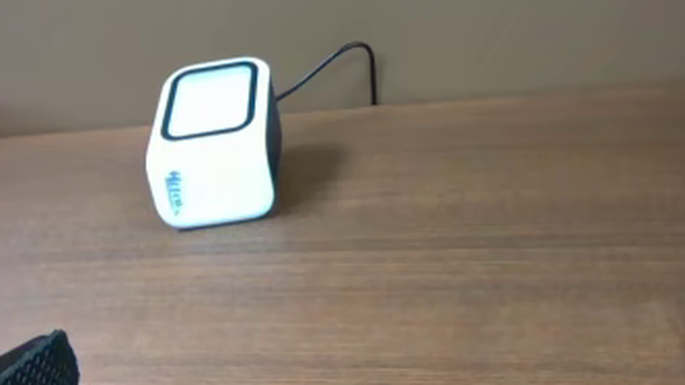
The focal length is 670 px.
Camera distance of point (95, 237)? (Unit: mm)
Close to 532 mm.

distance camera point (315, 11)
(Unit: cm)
Around 60.6 cm.

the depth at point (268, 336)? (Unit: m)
Looks like 0.395 m.

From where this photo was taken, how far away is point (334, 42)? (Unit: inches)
Close to 24.4 in.

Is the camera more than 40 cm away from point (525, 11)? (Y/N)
Y

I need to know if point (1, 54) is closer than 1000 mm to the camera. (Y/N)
Y

